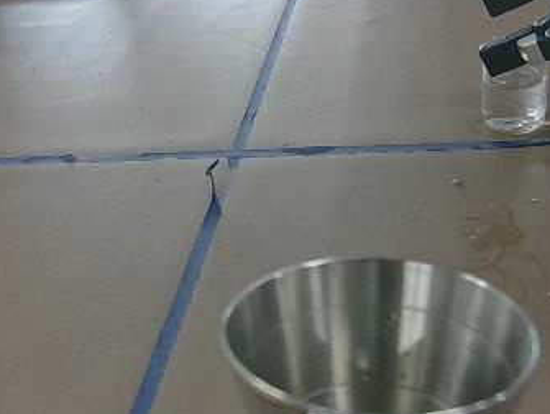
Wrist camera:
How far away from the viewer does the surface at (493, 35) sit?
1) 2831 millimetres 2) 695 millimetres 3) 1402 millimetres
2
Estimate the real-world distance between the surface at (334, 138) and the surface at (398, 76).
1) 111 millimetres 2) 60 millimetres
1
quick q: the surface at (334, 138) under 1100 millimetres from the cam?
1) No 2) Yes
2
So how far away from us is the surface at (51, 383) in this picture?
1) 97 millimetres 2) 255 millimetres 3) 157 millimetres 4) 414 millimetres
4
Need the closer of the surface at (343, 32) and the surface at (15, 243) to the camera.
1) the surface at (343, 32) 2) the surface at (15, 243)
2
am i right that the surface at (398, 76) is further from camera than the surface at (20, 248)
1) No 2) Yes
2
